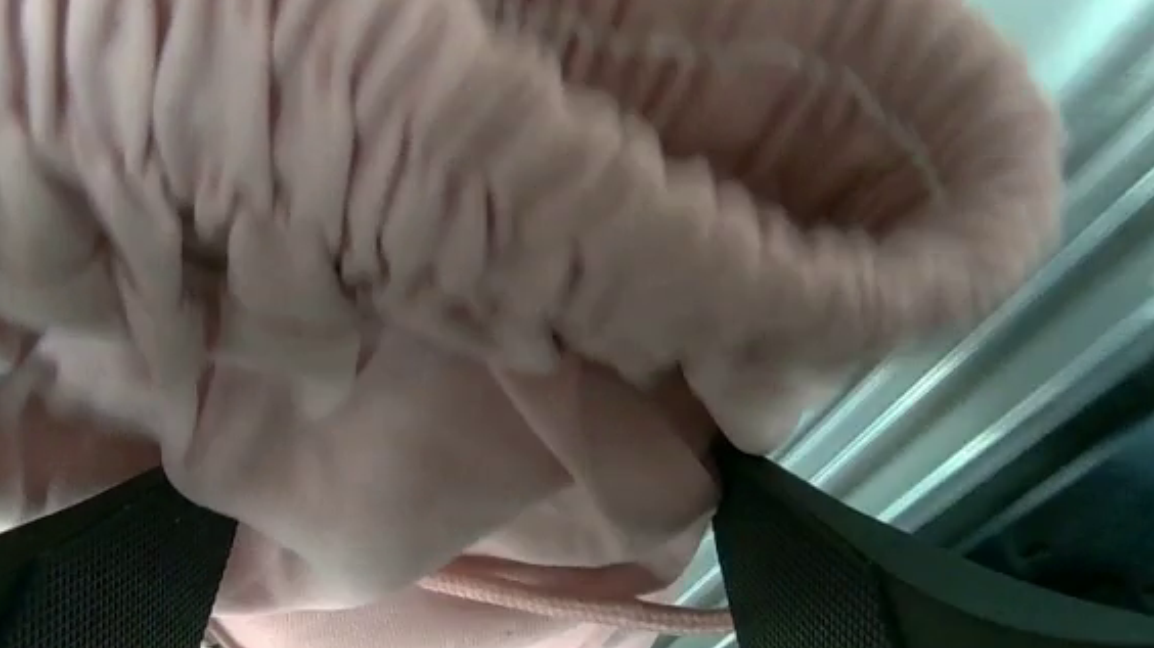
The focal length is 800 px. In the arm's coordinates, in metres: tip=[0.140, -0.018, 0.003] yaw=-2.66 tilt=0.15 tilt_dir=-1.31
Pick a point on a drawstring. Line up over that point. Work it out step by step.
Drawstring: pixel (545, 597)
Where the gripper would land: (470, 452)
Offset right in the picture ≈ 0.012 m
Offset up in the picture ≈ 0.005 m (measured parallel to the ground, though from here the point appears below the landing spot)
Picture right, in the arm's axes = (cos(yaw), sin(yaw)) = (cos(-2.66), sin(-2.66)) = (-0.886, -0.463)
Picture up, in the arm's axes = (-sin(yaw), cos(yaw)) = (0.463, -0.886)
Move = offset right · picture right + offset up · picture up = 0.012 · (-0.886, -0.463) + 0.005 · (0.463, -0.886) = (-0.008, -0.010) m
New position = tip + move = (0.140, -0.018) + (-0.008, -0.010) = (0.132, -0.028) m
Distance to move = √((-0.008)² + (-0.010)²) = 0.013 m
Lined up before moving (within 0.02 m)? 0.013 < 0.02, so yes
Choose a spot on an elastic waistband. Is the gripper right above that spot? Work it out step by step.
Elastic waistband: pixel (463, 168)
Where the gripper would land: (470, 452)
Offset right in the picture ≈ 0.001 m
Offset up in the picture ≈ 0.074 m
Picture right, in the arm's axes = (cos(yaw), sin(yaw)) = (cos(-2.66), sin(-2.66)) = (-0.886, -0.463)
Picture up, in the arm's axes = (-sin(yaw), cos(yaw)) = (0.463, -0.886)
Move = offset right · picture right + offset up · picture up = 0.001 · (-0.886, -0.463) + 0.074 · (0.463, -0.886) = (0.033, -0.066) m
New position = tip + move = (0.140, -0.018) + (0.033, -0.066) = (0.173, -0.084) m
Distance to move = √(0.033² + (-0.066)²) = 0.074 m
Lined up (within 0.02 m)? 0.074 ≥ 0.02, so no
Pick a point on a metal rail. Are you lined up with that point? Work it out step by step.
Metal rail: pixel (995, 413)
Where the gripper would land: (470, 452)
Offset right in the picture ≈ 0.101 m
Offset up in the picture ≈ 0.004 m
Picture right, in the arm's axes = (cos(yaw), sin(yaw)) = (cos(-2.66), sin(-2.66)) = (-0.886, -0.463)
Picture up, in the arm's axes = (-sin(yaw), cos(yaw)) = (0.463, -0.886)
Move = offset right · picture right + offset up · picture up = 0.101 · (-0.886, -0.463) + 0.004 · (0.463, -0.886) = (-0.088, -0.050) m
New position = tip + move = (0.140, -0.018) + (-0.088, -0.050) = (0.052, -0.068) m
Distance to move = √((-0.088)² + (-0.050)²) = 0.101 m
Lined up (within 0.02 m)? 0.101 ≥ 0.02, so no
